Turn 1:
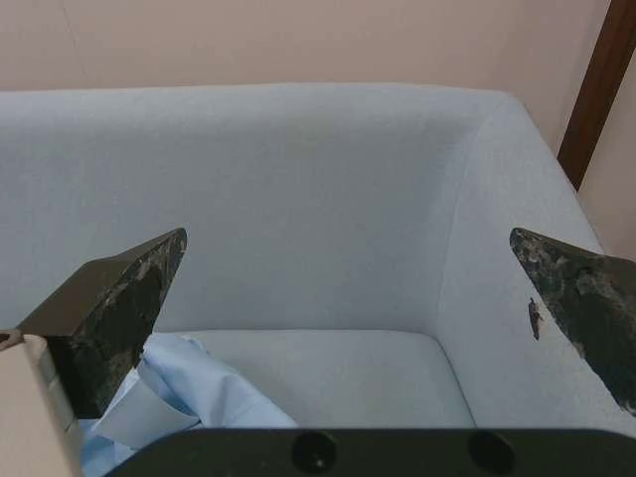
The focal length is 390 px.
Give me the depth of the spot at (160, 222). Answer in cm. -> Approximately 48.1cm.
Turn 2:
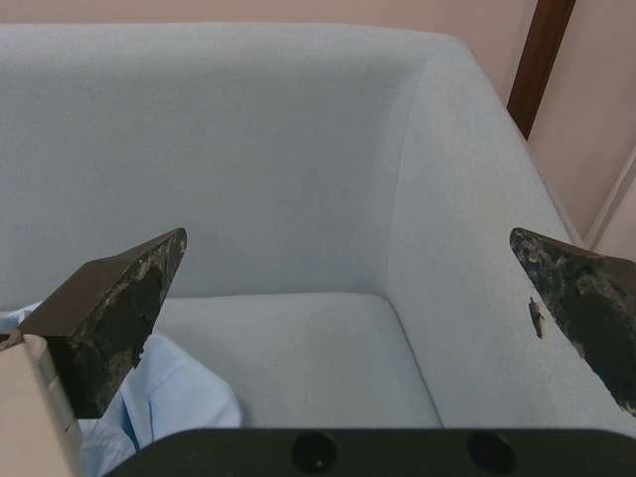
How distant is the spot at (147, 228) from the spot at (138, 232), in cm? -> Approximately 1.4cm.
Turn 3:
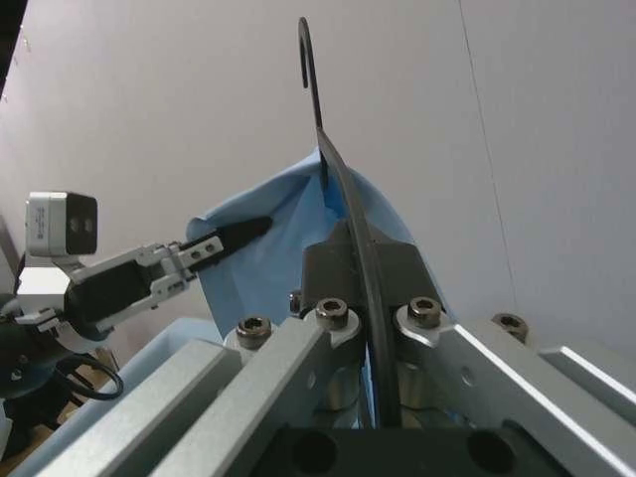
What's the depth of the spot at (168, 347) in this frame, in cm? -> Approximately 89.3cm.
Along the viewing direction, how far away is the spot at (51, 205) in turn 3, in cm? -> Approximately 13.2cm.
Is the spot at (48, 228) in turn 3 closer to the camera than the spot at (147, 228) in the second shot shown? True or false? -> True.
